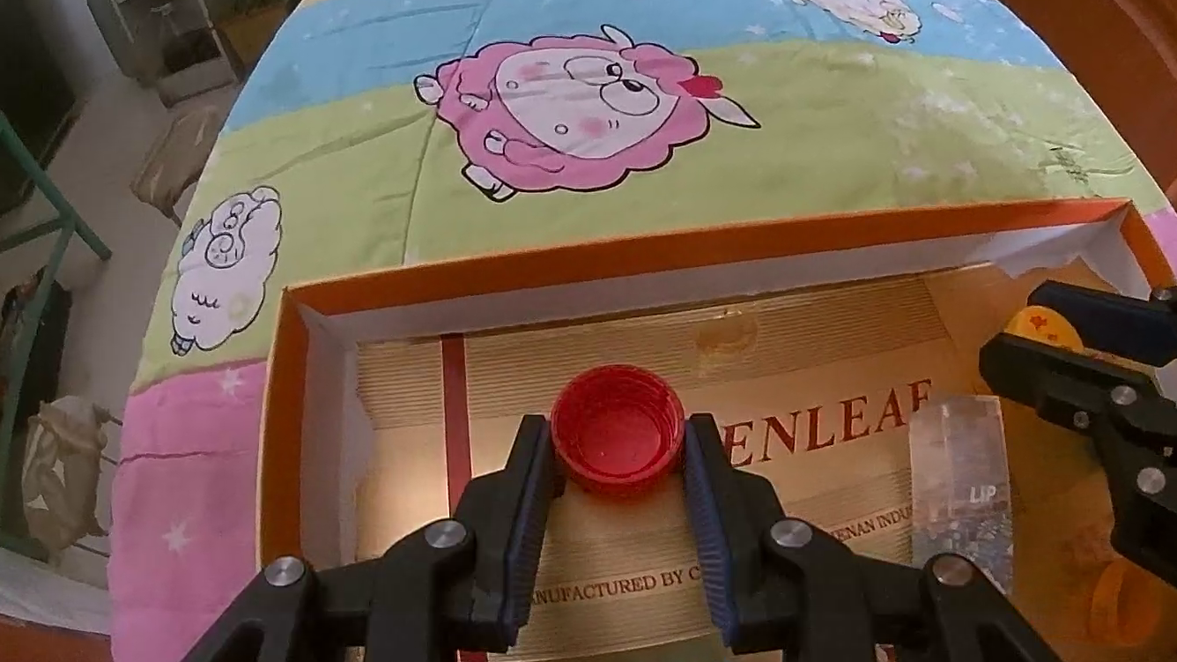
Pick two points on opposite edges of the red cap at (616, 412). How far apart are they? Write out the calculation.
Real size ≈ 3.1 cm
Opposite edges: (607, 364), (632, 494)
Size in pixels = √((632 − 607)² + (494 − 364)²) = 132 px
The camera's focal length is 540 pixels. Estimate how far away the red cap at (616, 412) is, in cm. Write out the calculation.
Distance from the camera = focal length × real size ÷ size in pixels = 540 × 3.1 ÷ 132 = 12.7 cm
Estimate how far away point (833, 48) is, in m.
0.236
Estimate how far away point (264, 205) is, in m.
0.175
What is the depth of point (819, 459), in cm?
12.6
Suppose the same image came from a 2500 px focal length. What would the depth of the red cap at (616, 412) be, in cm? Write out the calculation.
Distance from the camera = focal length × real size ÷ size in pixels = 2500 × 3.1 ÷ 132 = 58.7 cm
